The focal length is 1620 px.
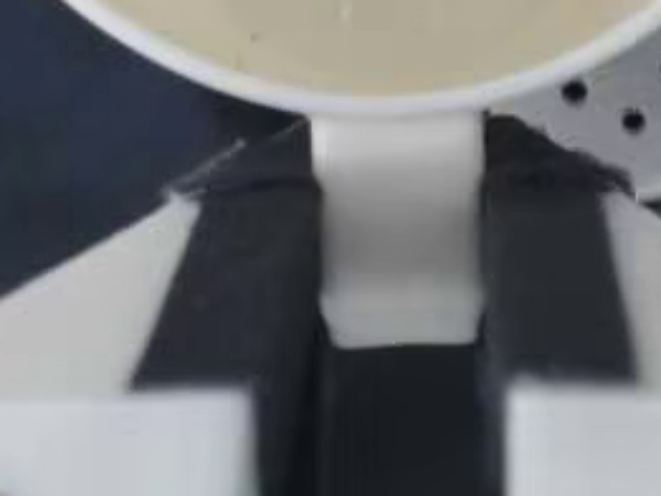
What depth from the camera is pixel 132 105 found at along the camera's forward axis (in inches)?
10.14

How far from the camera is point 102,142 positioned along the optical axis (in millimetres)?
257

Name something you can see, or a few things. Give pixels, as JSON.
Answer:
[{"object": "handle", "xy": [401, 208]}]

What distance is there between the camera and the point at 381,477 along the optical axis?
0.26 meters

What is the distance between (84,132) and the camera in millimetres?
257

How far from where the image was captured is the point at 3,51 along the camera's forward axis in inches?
10.15

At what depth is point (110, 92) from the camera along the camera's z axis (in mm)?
258

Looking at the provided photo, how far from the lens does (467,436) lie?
256 millimetres
